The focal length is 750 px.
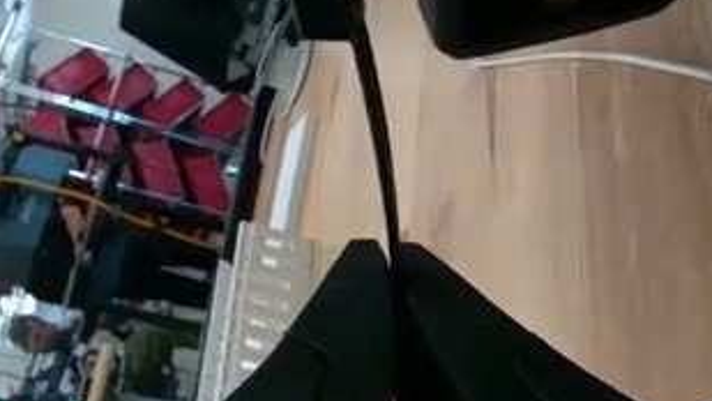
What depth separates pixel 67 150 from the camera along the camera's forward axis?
286.5 centimetres

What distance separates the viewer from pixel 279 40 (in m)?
0.686

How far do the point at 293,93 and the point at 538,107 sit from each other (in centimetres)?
42.5

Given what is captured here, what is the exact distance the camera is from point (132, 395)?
9.046ft

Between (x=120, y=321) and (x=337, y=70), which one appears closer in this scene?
(x=337, y=70)

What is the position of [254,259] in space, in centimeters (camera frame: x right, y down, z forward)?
(-6.2, 3.5, 45.3)

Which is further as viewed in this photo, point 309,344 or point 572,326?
point 572,326

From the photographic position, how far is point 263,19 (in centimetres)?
313.0

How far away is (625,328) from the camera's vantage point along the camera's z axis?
189mm

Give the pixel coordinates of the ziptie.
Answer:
[388,192]

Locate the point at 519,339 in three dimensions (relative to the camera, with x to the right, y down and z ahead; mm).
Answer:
(16, 14, 75)

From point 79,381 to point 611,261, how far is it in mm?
2779

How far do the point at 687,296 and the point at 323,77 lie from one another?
44.0 cm

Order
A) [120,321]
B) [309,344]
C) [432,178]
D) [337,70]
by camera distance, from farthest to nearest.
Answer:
[120,321]
[337,70]
[432,178]
[309,344]

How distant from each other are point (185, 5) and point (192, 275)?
44.09 inches

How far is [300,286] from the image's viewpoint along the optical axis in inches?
17.93

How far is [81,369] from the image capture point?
2705mm

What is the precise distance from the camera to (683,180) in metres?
0.182
